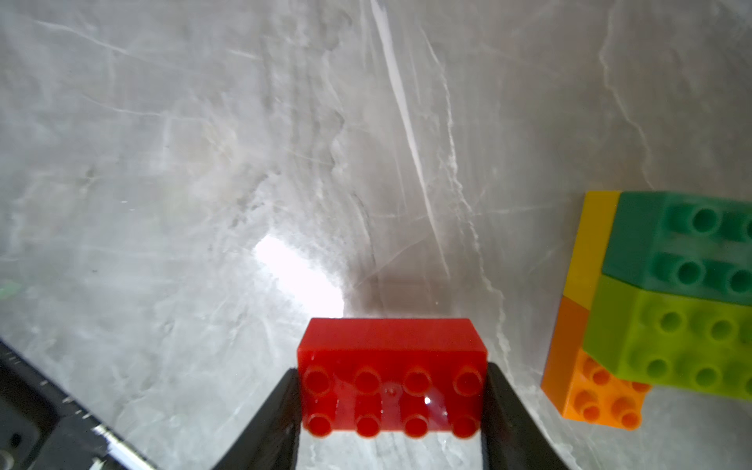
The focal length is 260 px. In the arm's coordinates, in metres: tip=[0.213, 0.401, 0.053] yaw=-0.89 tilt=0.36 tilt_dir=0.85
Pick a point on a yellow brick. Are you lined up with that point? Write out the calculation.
Yellow brick: pixel (601, 201)
Where the gripper would land: (375, 384)
Error right in the image ≈ 0.095 m
Error up in the image ≈ 0.062 m
Image right, in the arm's axes = (cos(yaw), sin(yaw)) = (cos(-0.89), sin(-0.89)) = (0.629, -0.777)
Image up, in the arm's axes = (-sin(yaw), cos(yaw)) = (0.777, 0.629)
Move = error right · image right + error up · image up = 0.095 · (0.629, -0.777) + 0.062 · (0.777, 0.629) = (0.108, -0.035) m
New position = tip + move = (0.213, 0.401) + (0.108, -0.035) = (0.321, 0.366) m
Length of the move = √(0.108² + (-0.035)²) = 0.114 m
Lined up (within 0.02 m)? 0.114 ≥ 0.02, so no
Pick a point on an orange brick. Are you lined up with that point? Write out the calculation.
Orange brick: pixel (596, 398)
Where the gripper would land: (375, 384)
Error right in the image ≈ 0.097 m
Error up in the image ≈ -0.019 m
Image right, in the arm's axes = (cos(yaw), sin(yaw)) = (cos(-0.89), sin(-0.89)) = (0.629, -0.777)
Image up, in the arm's axes = (-sin(yaw), cos(yaw)) = (0.777, 0.629)
Move = error right · image right + error up · image up = 0.097 · (0.629, -0.777) + (-0.019) · (0.777, 0.629) = (0.046, -0.087) m
New position = tip + move = (0.213, 0.401) + (0.046, -0.087) = (0.259, 0.314) m
Length of the move = √(0.046² + (-0.087)²) = 0.098 m
Lined up (within 0.02 m)? 0.098 ≥ 0.02, so no
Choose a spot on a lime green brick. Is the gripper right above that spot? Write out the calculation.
Lime green brick: pixel (659, 338)
Where the gripper would land: (375, 384)
Error right in the image ≈ 0.099 m
Error up in the image ≈ 0.018 m
Image right, in the arm's axes = (cos(yaw), sin(yaw)) = (cos(-0.89), sin(-0.89)) = (0.629, -0.777)
Image up, in the arm's axes = (-sin(yaw), cos(yaw)) = (0.777, 0.629)
Move = error right · image right + error up · image up = 0.099 · (0.629, -0.777) + 0.018 · (0.777, 0.629) = (0.076, -0.066) m
New position = tip + move = (0.213, 0.401) + (0.076, -0.066) = (0.289, 0.335) m
Length of the move = √(0.076² + (-0.066)²) = 0.101 m
Lined up (within 0.02 m)? 0.101 ≥ 0.02, so no
